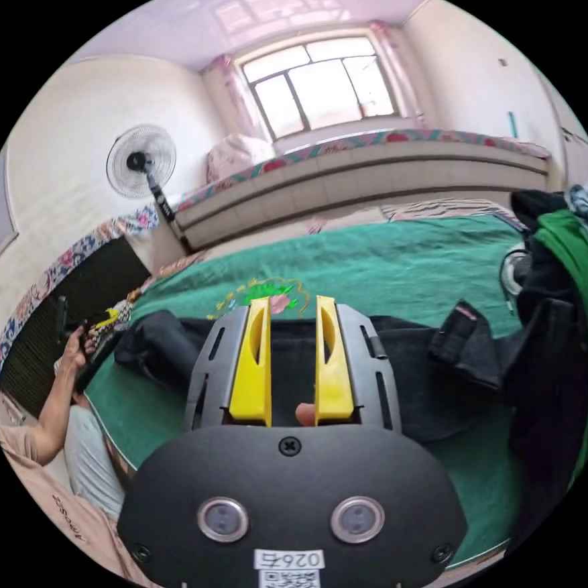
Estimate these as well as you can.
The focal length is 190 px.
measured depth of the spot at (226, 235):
54.7 inches.
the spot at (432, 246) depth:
14.8 inches.
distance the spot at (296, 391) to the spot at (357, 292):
8.0 inches.
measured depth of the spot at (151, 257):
44.0 inches.
